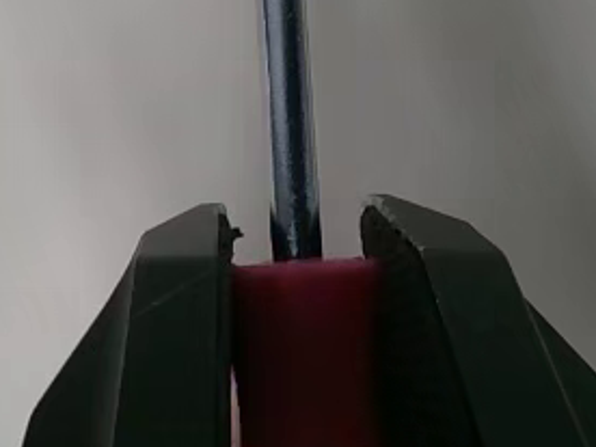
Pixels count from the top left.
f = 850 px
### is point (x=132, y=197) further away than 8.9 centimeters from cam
Yes.

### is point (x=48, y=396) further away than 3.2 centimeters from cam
Yes.

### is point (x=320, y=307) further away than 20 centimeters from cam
No.

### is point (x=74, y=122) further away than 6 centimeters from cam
Yes.

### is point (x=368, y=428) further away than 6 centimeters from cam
Yes.

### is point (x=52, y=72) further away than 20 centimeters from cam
No.

